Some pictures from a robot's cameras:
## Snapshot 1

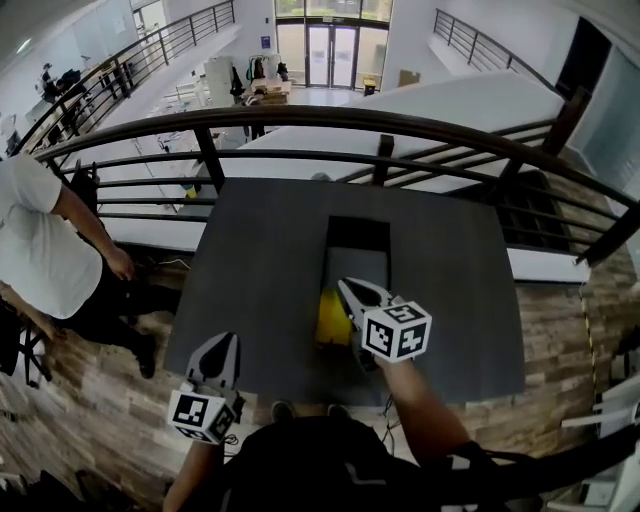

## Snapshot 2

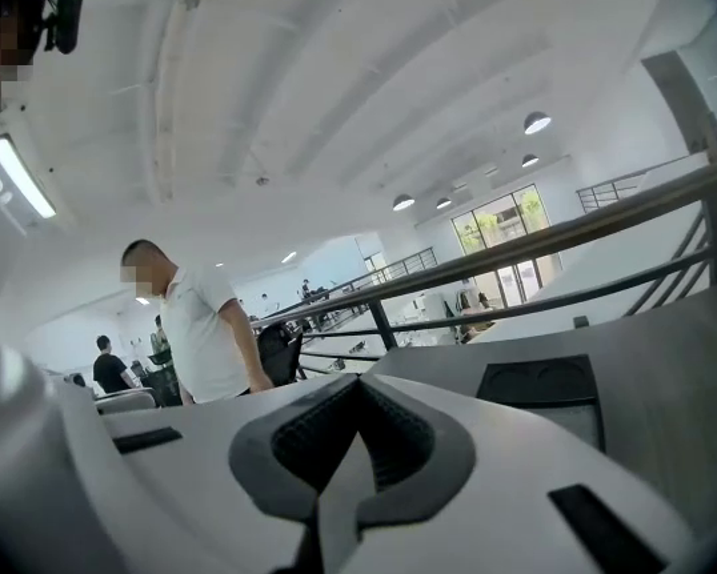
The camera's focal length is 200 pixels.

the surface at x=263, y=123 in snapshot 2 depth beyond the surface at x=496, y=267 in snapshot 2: 1.8 meters.
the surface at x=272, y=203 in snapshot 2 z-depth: 4.4 meters.
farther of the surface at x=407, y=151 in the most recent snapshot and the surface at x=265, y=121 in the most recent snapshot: The surface at x=407, y=151 in the most recent snapshot.
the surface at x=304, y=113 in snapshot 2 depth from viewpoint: 2.8 meters.
